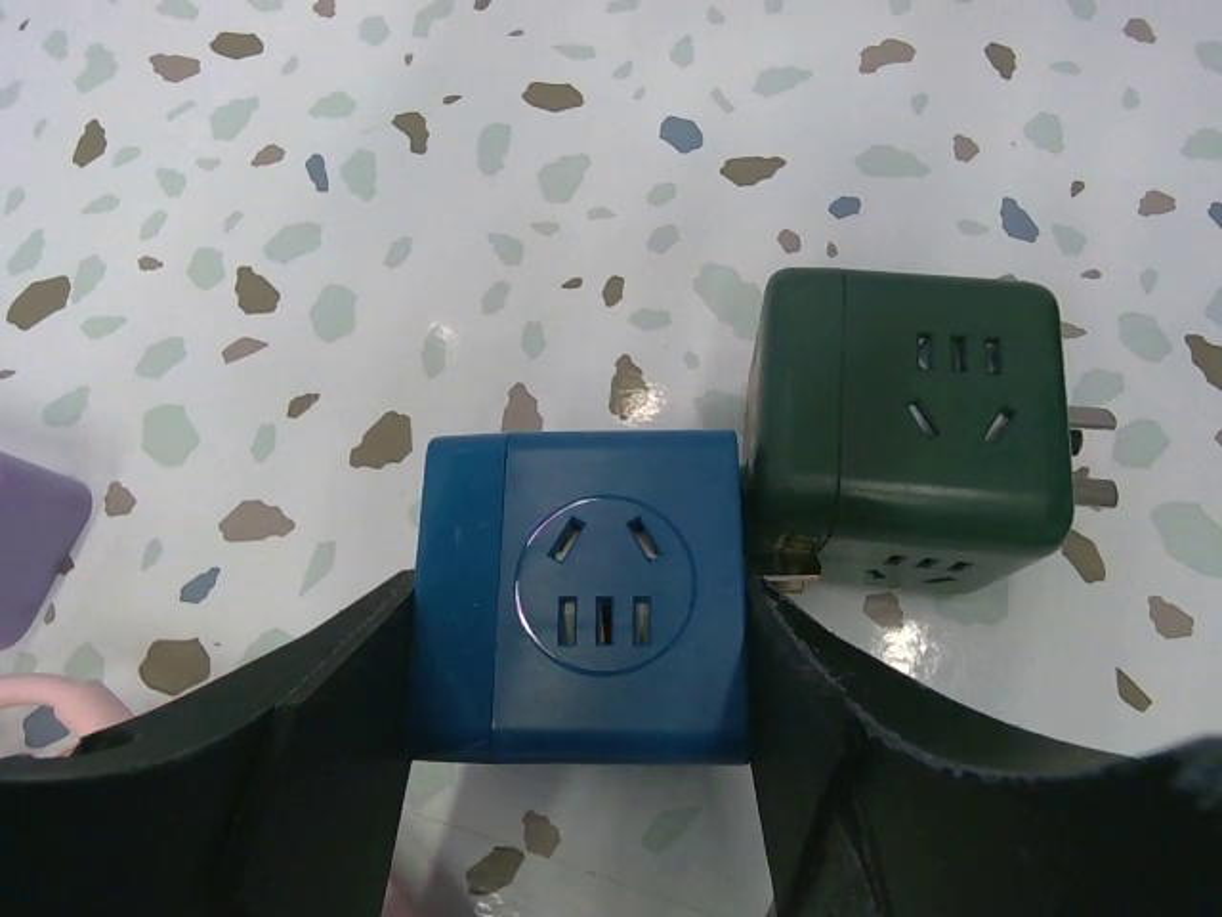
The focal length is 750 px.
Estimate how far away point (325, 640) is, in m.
0.104
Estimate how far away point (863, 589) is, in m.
0.184
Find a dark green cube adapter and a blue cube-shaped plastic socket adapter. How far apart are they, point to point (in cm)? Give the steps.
Dark green cube adapter: at (909, 444), depth ≈ 13.6 cm
Blue cube-shaped plastic socket adapter: at (583, 581), depth ≈ 12.9 cm
Difference across the image ≈ 6.4 cm
Depth difference = 13.6 - 12.9 = 0.7 cm
Straight-line distance = √(difference across the image² + depth difference²) = √(6.4² + 0.7²) = 6.4 cm
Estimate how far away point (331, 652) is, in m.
0.100
